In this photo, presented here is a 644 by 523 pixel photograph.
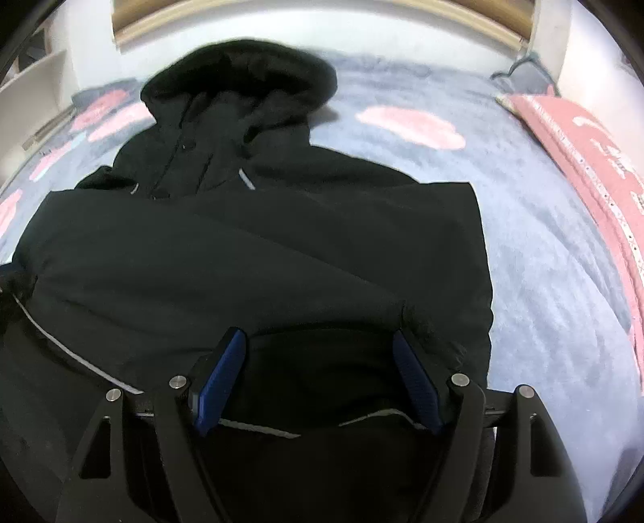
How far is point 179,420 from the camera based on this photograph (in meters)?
0.050

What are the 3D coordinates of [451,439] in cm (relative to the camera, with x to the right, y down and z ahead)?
(3.3, 4.3, 4.5)

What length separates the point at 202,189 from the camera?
0.554 feet

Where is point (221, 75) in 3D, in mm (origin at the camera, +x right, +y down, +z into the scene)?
(-137, -266, 244)

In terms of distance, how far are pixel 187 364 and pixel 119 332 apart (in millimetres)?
52

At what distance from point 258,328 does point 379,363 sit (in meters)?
0.056

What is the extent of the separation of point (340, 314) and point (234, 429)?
0.223 ft

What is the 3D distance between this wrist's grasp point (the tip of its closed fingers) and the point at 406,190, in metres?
0.107

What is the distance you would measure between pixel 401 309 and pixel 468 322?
0.138 ft

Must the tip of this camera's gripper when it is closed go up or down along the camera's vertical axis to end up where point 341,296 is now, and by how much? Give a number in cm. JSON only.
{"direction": "up", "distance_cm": 2.4}

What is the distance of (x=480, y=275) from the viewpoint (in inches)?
4.80

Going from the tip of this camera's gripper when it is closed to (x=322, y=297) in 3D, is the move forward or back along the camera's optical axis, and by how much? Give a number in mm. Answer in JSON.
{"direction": "back", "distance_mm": 22}

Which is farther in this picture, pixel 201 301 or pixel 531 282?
pixel 531 282

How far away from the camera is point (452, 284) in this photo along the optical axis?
0.120 meters

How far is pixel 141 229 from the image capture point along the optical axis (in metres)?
0.121

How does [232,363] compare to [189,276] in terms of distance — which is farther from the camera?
[189,276]

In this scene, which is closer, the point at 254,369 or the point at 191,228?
the point at 254,369

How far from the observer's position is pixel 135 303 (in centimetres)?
10.8

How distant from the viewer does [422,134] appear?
26.9 cm

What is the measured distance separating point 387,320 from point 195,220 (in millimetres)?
113

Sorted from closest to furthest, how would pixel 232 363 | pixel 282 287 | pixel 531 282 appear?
pixel 232 363 → pixel 282 287 → pixel 531 282

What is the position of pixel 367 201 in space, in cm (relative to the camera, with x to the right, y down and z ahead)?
(2.8, -4.0, 14.3)

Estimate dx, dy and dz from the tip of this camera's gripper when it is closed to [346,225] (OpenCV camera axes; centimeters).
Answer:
(1.3, -5.9, 0.3)

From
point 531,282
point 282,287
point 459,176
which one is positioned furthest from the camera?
point 459,176

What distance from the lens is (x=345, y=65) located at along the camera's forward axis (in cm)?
44.8

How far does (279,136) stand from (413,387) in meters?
0.212

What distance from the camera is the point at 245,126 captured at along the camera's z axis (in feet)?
0.671
